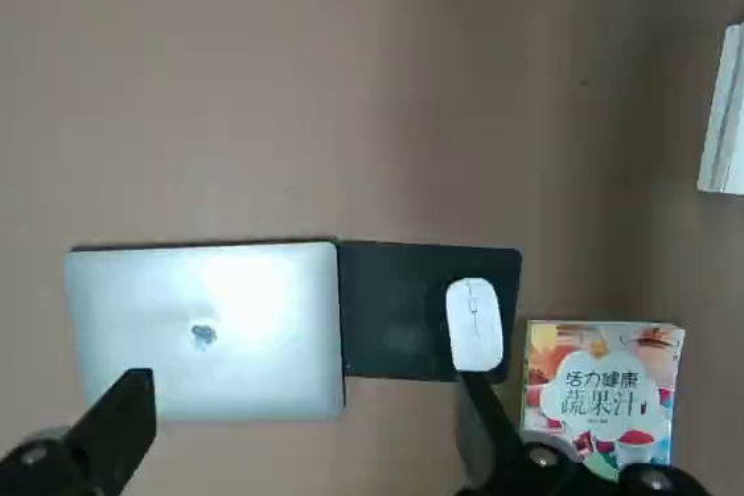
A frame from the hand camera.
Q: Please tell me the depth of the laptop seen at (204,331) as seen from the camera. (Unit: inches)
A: Looking through the camera, the laptop seen at (204,331) is about 23 inches away.
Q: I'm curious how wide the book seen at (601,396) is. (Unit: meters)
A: The span of the book seen at (601,396) from edge to edge is 0.18 meters.
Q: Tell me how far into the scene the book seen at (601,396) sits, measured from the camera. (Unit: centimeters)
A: The distance from the camera to the book seen at (601,396) is 59 centimeters.
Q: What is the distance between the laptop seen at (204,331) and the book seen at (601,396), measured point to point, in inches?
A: Going straight from the laptop seen at (204,331) to the book seen at (601,396) covers 18 inches.
